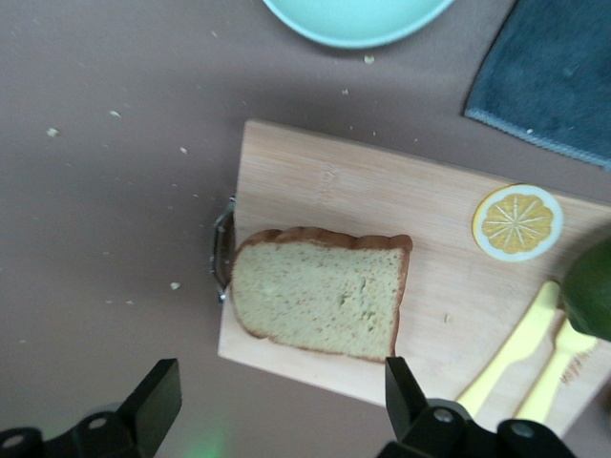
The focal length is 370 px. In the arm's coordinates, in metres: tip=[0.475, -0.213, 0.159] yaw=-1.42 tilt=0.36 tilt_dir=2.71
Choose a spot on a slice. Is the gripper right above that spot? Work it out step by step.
Slice: pixel (319, 290)
Where the gripper would land: (326, 241)
Gap right in the picture ≈ -0.005 m
Gap up in the picture ≈ -0.044 m
Picture right, in the arm's axes = (cos(yaw), sin(yaw)) = (cos(-1.42), sin(-1.42)) = (0.150, -0.989)
Picture up, in the arm's axes = (-sin(yaw), cos(yaw)) = (0.989, 0.150)
Move = gap right · picture right + gap up · picture up = -0.005 · (0.150, -0.989) + (-0.044) · (0.989, 0.150) = (-0.044, -0.002) m
Target = tip + move = (0.475, -0.213) + (-0.044, -0.002) = (0.431, -0.215) m
Distance to move = √((-0.044)² + (-0.002)²) = 0.044 m
Lined up (within 0.02 m)? 0.044 ≥ 0.02, so no
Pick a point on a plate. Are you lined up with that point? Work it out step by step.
Plate: pixel (350, 24)
Where the gripper would land: (326, 241)
Gap right in the picture ≈ 0.014 m
Gap up in the picture ≈ 0.144 m
Picture right, in the arm's axes = (cos(yaw), sin(yaw)) = (cos(-1.42), sin(-1.42)) = (0.150, -0.989)
Picture up, in the arm's axes = (-sin(yaw), cos(yaw)) = (0.989, 0.150)
Move = gap right · picture right + gap up · picture up = 0.014 · (0.150, -0.989) + 0.144 · (0.989, 0.150) = (0.145, 0.008) m
Target = tip + move = (0.475, -0.213) + (0.145, 0.008) = (0.620, -0.205) m
Distance to move = √(0.145² + 0.008²) = 0.145 m
Lined up (within 0.02 m)? 0.145 ≥ 0.02, so no
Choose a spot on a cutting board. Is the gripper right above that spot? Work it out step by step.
Cutting board: pixel (302, 178)
Where the gripper would land: (326, 241)
Gap right in the picture ≈ -0.021 m
Gap up in the picture ≈ 0.043 m
Picture right, in the arm's axes = (cos(yaw), sin(yaw)) = (cos(-1.42), sin(-1.42)) = (0.150, -0.989)
Picture up, in the arm's axes = (-sin(yaw), cos(yaw)) = (0.989, 0.150)
Move = gap right · picture right + gap up · picture up = -0.021 · (0.150, -0.989) + 0.043 · (0.989, 0.150) = (0.039, 0.027) m
Target = tip + move = (0.475, -0.213) + (0.039, 0.027) = (0.514, -0.186) m
Distance to move = √(0.039² + 0.027²) = 0.047 m
Lined up (within 0.02 m)? 0.047 ≥ 0.02, so no
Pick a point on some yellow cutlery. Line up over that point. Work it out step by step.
Yellow cutlery: pixel (525, 339)
Where the gripper would land: (326, 241)
Gap right in the picture ≈ 0.161 m
Gap up in the picture ≈ -0.080 m
Picture right, in the arm's axes = (cos(yaw), sin(yaw)) = (cos(-1.42), sin(-1.42)) = (0.150, -0.989)
Picture up, in the arm's axes = (-sin(yaw), cos(yaw)) = (0.989, 0.150)
Move = gap right · picture right + gap up · picture up = 0.161 · (0.150, -0.989) + (-0.080) · (0.989, 0.150) = (-0.055, -0.171) m
Target = tip + move = (0.475, -0.213) + (-0.055, -0.171) = (0.420, -0.384) m
Distance to move = √((-0.055)² + (-0.171)²) = 0.180 m
Already lined up (within 0.02 m)? 0.180 ≥ 0.02, so no
